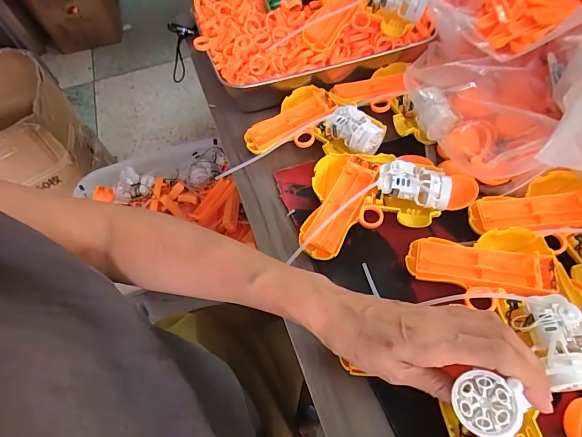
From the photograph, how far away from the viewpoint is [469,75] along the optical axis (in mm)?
361

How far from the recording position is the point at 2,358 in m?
0.180

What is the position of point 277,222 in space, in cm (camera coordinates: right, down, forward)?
(-1.4, 0.4, 38.7)

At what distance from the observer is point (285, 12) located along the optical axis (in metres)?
0.471

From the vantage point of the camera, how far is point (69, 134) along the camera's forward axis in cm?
104.0

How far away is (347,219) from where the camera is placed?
0.351 m

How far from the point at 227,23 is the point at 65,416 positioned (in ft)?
1.501

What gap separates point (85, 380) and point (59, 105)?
1049 mm

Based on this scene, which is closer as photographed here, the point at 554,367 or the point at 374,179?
the point at 554,367

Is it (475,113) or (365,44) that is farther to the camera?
(365,44)

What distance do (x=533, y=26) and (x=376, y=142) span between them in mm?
217

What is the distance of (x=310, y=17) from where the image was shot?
1.480 ft

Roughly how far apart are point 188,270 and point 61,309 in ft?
0.292

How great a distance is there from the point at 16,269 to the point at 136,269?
0.095 metres

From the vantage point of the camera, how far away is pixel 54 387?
20.0 cm

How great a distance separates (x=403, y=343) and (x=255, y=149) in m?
0.277

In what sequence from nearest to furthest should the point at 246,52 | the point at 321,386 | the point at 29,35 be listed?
1. the point at 321,386
2. the point at 246,52
3. the point at 29,35

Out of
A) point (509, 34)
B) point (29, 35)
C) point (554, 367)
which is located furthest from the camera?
point (29, 35)

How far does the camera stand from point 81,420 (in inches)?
8.19

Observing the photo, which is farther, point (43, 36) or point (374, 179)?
point (43, 36)

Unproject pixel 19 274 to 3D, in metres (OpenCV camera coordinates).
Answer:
(-0.163, 0.034, 0.218)

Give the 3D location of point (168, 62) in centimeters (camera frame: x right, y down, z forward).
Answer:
(-55.5, -70.8, 162.3)

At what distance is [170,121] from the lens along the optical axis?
1.476 metres
